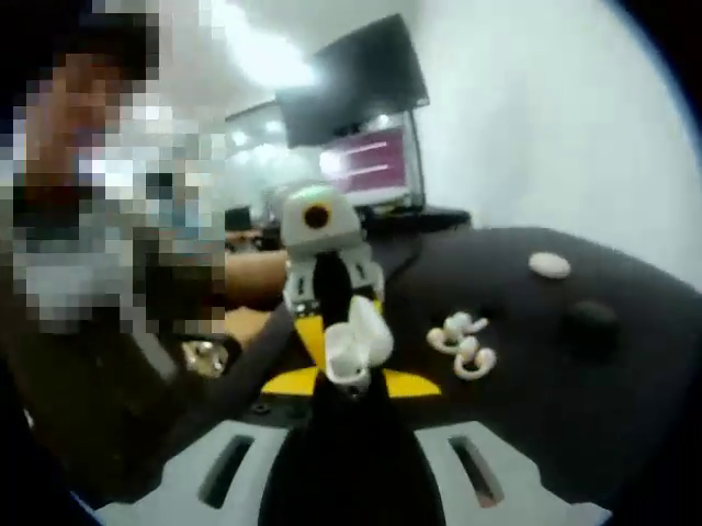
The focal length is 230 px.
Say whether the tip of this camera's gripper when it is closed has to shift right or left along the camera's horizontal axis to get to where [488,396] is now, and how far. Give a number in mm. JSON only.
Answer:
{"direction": "right", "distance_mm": 66}

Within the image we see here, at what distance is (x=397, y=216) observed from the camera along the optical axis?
4.174 ft

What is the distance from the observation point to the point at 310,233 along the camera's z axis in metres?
0.214

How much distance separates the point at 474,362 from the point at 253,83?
3.042m

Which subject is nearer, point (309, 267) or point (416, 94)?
point (309, 267)

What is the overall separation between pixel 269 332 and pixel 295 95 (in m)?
0.937

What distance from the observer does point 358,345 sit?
0.116m

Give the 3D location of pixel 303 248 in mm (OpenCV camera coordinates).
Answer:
(-47, -16, 222)

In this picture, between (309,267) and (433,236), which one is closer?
(309,267)

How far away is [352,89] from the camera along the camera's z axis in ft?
1.996

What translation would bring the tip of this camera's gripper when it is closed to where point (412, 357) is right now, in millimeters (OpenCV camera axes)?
(32, 10, 22)

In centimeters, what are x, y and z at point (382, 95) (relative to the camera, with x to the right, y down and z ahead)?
(9.2, -51.1, 56.7)

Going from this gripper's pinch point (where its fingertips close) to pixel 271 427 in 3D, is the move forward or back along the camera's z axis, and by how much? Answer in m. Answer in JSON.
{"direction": "back", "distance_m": 0.072}

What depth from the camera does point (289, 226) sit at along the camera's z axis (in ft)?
0.687

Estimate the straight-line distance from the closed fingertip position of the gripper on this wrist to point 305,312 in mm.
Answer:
68

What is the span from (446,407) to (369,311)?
70 mm

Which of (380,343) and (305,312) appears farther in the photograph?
(305,312)

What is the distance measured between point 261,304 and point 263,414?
27.8 cm

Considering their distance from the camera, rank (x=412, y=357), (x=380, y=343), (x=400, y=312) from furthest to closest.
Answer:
(x=400, y=312)
(x=412, y=357)
(x=380, y=343)

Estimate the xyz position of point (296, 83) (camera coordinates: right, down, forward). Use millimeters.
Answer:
(-224, -736, 717)

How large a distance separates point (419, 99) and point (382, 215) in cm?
82.7

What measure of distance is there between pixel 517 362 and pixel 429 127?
1873mm

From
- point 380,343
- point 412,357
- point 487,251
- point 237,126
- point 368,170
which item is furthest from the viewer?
point 237,126

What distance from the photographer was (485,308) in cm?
19.3

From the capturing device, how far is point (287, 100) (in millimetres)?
776

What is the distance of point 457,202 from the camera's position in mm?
1378

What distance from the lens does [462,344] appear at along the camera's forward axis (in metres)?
0.130
